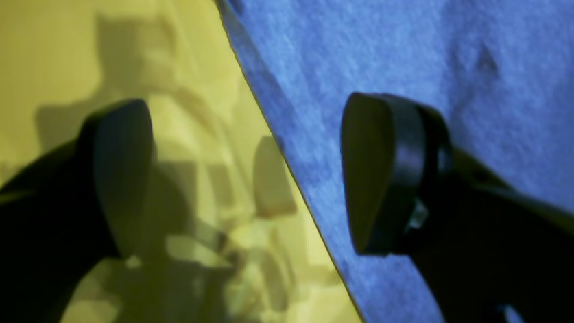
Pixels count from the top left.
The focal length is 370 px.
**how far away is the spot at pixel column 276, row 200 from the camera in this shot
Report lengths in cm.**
I'd say 21 cm.

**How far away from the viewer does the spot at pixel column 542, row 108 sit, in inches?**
The spot at pixel column 542, row 108 sits about 9 in away.

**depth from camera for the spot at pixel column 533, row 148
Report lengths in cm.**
It's about 22 cm away.

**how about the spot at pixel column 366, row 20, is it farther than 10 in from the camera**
no

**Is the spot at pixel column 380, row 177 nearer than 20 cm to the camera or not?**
yes

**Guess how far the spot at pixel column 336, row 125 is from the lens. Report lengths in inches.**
That's 8 in.

